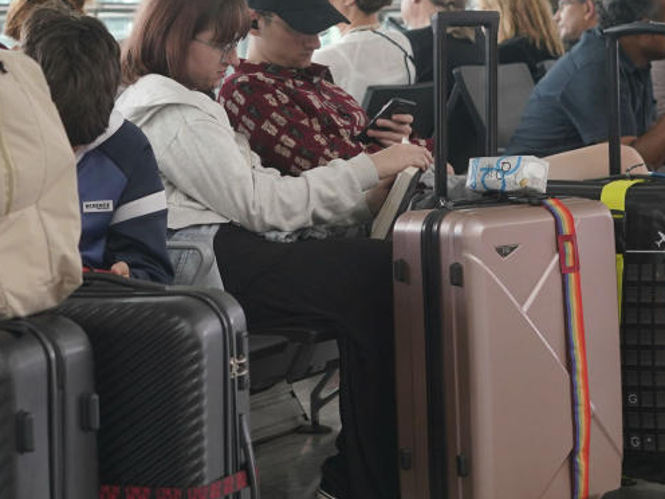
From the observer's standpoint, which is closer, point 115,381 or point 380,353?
point 115,381

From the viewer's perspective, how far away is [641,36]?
15.1 feet

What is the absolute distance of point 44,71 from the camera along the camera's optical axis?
3.09 metres

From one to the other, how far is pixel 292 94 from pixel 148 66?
0.45 metres

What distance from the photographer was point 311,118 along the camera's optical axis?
3.98 metres

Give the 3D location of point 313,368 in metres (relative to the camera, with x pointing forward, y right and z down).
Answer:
(4.17, -0.04, 0.27)

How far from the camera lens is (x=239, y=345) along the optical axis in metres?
2.56

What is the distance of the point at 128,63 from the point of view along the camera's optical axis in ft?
12.1

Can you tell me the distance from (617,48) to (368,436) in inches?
44.7

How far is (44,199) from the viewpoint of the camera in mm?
2421

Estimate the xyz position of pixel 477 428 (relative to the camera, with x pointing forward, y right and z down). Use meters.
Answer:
(3.54, 0.28, 0.35)

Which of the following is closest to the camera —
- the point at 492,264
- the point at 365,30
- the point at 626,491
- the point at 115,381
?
the point at 115,381

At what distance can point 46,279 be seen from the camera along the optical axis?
2.40m

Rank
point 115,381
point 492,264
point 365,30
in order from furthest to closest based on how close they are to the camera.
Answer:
point 365,30, point 492,264, point 115,381

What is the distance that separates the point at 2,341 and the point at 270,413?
2.68m

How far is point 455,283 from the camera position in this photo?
11.5 feet

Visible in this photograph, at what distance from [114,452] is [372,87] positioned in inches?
88.8

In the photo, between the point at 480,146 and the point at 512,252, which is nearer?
the point at 512,252

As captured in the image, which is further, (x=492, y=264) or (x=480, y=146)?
(x=480, y=146)

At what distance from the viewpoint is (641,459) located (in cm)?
395

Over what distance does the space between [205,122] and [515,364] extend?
0.77 m

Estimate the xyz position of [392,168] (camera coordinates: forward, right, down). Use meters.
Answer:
(3.88, 0.13, -0.17)

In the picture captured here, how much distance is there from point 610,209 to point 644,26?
451mm
